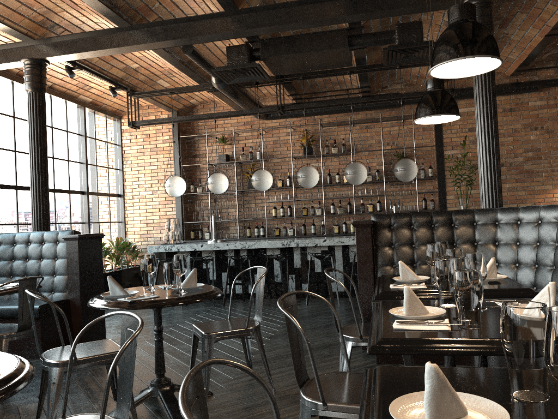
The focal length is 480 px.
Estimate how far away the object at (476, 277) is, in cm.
211.3
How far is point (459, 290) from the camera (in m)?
1.880
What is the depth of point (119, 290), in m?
3.007
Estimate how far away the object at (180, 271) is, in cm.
310.3
